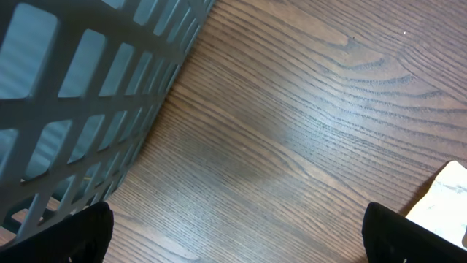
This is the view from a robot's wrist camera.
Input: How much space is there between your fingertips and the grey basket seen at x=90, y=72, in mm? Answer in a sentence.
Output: From the fingertips, the distance to the grey basket seen at x=90, y=72 comes to 82mm.
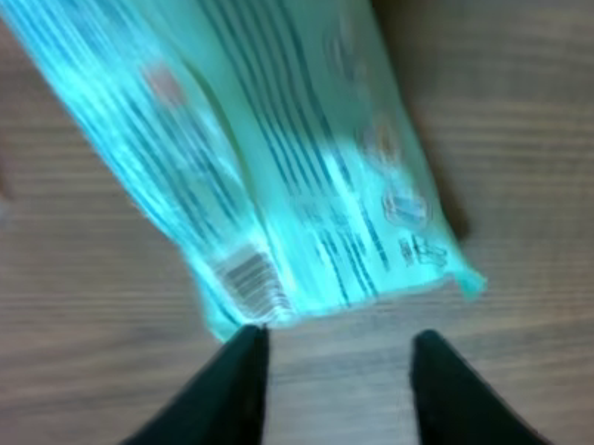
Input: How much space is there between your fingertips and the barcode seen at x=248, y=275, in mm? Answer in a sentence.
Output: From the fingertips, the distance to the barcode seen at x=248, y=275 comes to 36mm.
